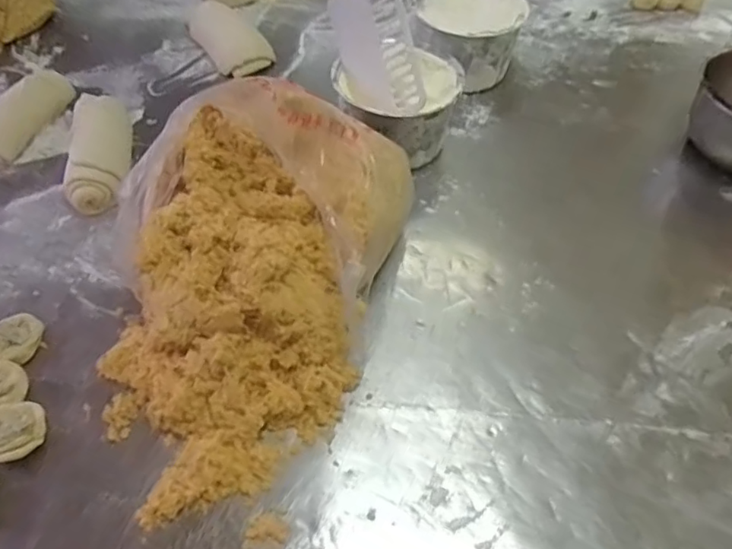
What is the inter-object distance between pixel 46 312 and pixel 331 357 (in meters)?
0.302

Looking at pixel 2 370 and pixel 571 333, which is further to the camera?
pixel 571 333

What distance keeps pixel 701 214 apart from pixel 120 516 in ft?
2.254

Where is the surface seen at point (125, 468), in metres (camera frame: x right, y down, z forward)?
(-0.207, 0.166, 0.480)

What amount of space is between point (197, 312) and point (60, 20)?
2.337 ft

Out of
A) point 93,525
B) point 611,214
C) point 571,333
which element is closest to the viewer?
point 93,525

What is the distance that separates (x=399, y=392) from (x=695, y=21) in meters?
0.818

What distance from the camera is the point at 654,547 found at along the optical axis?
46.6cm

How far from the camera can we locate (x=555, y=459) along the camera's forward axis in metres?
0.509

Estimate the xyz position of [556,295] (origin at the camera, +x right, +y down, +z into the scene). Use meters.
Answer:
(0.191, 0.023, 0.613)

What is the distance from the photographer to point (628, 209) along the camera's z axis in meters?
0.703

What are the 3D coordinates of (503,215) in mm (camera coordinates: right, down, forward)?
(154, -66, 686)

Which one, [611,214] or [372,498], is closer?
[372,498]

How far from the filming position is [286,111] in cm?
53.5

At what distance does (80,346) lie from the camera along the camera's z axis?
1.814ft

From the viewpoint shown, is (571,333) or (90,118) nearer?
(571,333)

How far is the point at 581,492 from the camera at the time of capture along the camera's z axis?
0.491 meters

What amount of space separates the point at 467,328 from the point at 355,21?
1.219ft

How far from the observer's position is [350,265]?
1.596ft

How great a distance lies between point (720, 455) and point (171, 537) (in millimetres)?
466

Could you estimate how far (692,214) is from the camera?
70.4cm

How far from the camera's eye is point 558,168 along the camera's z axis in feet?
2.443

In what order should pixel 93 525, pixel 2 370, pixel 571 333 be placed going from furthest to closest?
1. pixel 571 333
2. pixel 2 370
3. pixel 93 525
